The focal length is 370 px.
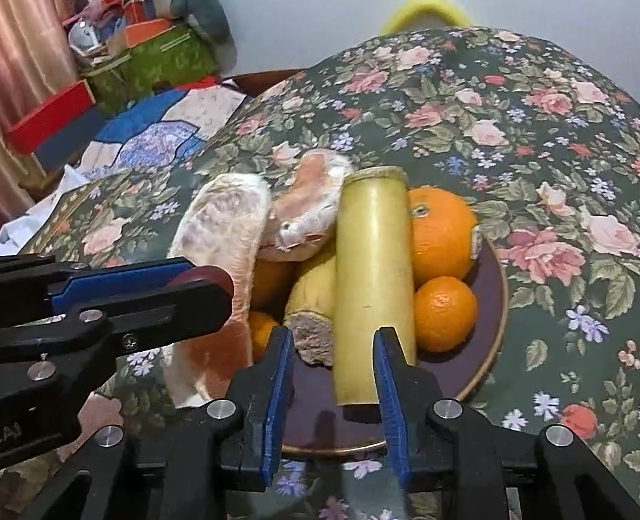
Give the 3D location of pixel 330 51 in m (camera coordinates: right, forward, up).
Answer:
(0.039, 1.361, 0.856)

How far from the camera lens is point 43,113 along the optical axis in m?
0.79

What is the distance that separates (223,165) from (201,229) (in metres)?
0.20

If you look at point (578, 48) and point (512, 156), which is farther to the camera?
point (578, 48)

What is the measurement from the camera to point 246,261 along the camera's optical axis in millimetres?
163

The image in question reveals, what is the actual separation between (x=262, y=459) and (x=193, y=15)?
1.73 metres

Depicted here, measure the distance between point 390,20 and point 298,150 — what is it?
1.15 meters

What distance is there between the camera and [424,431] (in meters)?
0.07

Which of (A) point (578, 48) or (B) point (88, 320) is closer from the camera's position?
(B) point (88, 320)

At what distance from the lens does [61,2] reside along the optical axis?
1193mm

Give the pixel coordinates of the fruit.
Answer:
[212,278]

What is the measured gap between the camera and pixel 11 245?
0.58 metres

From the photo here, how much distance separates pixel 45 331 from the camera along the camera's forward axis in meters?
0.07

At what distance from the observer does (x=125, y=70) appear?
125.1 centimetres

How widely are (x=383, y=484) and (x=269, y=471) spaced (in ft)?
0.32

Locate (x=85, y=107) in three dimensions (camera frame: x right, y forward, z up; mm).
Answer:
(-719, 899, 458)

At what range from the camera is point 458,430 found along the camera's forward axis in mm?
70

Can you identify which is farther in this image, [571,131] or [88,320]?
[571,131]
